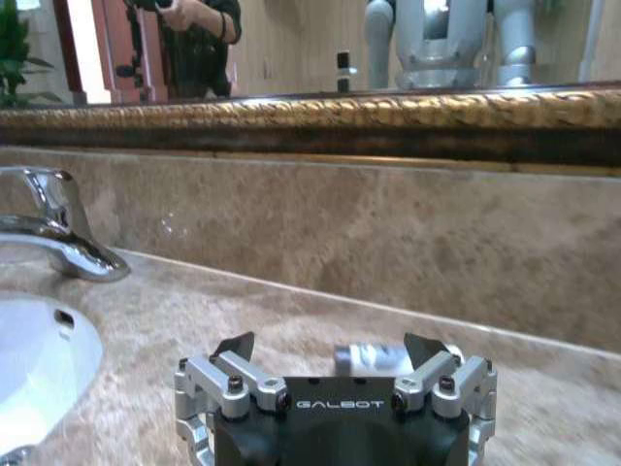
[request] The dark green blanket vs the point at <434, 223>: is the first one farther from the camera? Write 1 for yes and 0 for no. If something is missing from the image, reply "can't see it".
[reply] can't see it
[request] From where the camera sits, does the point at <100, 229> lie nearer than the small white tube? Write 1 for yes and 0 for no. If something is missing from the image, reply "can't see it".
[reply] 0
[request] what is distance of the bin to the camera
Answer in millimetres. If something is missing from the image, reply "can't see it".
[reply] can't see it
